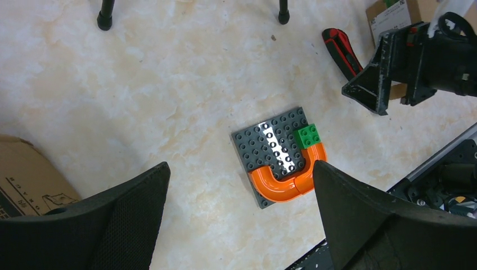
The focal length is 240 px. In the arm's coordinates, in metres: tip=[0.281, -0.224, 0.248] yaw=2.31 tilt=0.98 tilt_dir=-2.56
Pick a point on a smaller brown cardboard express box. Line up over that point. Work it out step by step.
Smaller brown cardboard express box: pixel (37, 191)
Going straight down, the gripper lands at: (207, 161)
Offset right in the image ≈ -0.185 m
Offset up in the image ≈ -0.030 m
Image right, in the arm's axes = (cos(yaw), sin(yaw)) = (cos(2.31), sin(2.31)) = (-0.674, 0.739)
Image up, in the arm's axes = (-sin(yaw), cos(yaw)) = (-0.739, -0.674)
Move = offset right × image right + offset up × image up = -0.185 × (-0.674, 0.739) + (-0.030) × (-0.739, -0.674) = (0.147, -0.116) m
New position = tip + move = (0.281, -0.224) + (0.147, -0.116) = (0.428, -0.340) m
Distance to move = √(0.147² + (-0.116)²) = 0.187 m
Lined up already (within 0.02 m)? 0.187 ≥ 0.02, so no
